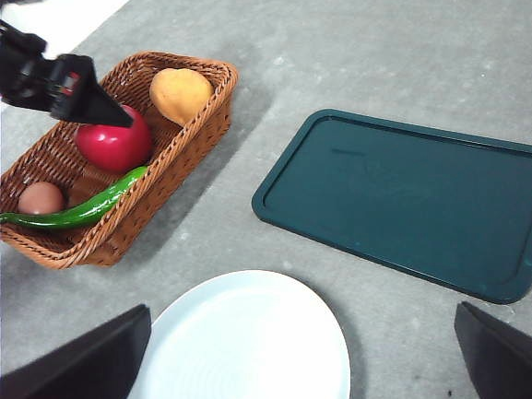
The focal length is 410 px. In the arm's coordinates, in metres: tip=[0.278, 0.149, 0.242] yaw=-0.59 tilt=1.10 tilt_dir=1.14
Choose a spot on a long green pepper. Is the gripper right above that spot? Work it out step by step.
Long green pepper: pixel (84, 209)
Where the gripper would land: below the picture
Error right in the picture ≈ -0.284 m
Error up in the picture ≈ 0.234 m
Picture right, in the arm's axes = (cos(yaw), sin(yaw)) = (cos(-0.59), sin(-0.59)) = (0.831, -0.556)
Picture up, in the arm's axes = (-sin(yaw), cos(yaw)) = (0.556, 0.831)
Move = error right · picture right + error up · picture up = -0.284 · (0.831, -0.556) + 0.234 · (0.556, 0.831) = (-0.106, 0.352) m
New position = tip + move = (0.278, 0.149) + (-0.106, 0.352) = (0.172, 0.501) m
Distance to move = √((-0.106)² + 0.352²) = 0.368 m
Lined up (within 0.02 m)? 0.368 ≥ 0.02, so no
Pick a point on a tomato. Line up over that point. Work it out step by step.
Tomato: pixel (113, 145)
Where the gripper would land: below the picture
Error right in the picture ≈ -0.257 m
Error up in the picture ≈ 0.305 m
Picture right, in the arm's axes = (cos(yaw), sin(yaw)) = (cos(-0.59), sin(-0.59)) = (0.831, -0.556)
Picture up, in the arm's axes = (-sin(yaw), cos(yaw)) = (0.556, 0.831)
Move = error right · picture right + error up · picture up = -0.257 · (0.831, -0.556) + 0.305 · (0.556, 0.831) = (-0.044, 0.396) m
New position = tip + move = (0.278, 0.149) + (-0.044, 0.396) = (0.234, 0.545) m
Distance to move = √((-0.044)² + 0.396²) = 0.398 m
Already lined up (within 0.02 m)? 0.398 ≥ 0.02, so no
